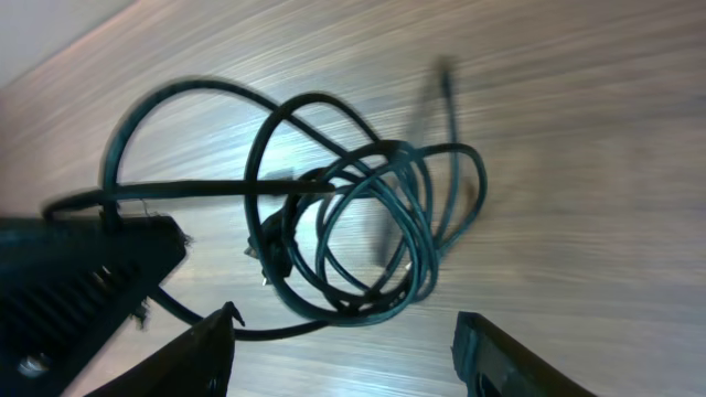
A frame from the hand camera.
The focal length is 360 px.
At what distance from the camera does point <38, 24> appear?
approx. 51.1 centimeters
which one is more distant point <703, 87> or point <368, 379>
point <368, 379>
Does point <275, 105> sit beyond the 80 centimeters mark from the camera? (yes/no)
no
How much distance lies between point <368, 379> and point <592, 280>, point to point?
approx. 20.6 centimeters
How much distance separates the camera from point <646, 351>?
approx. 23.3 centimeters
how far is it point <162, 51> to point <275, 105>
approx. 20.6 centimeters
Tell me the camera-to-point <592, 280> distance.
approx. 24.6 centimeters
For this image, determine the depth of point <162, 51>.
approx. 45.5 centimeters
